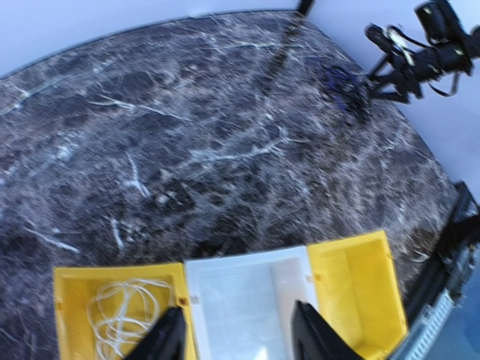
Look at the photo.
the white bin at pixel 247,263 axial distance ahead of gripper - 11.3cm
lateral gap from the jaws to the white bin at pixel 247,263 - Right 1.0cm
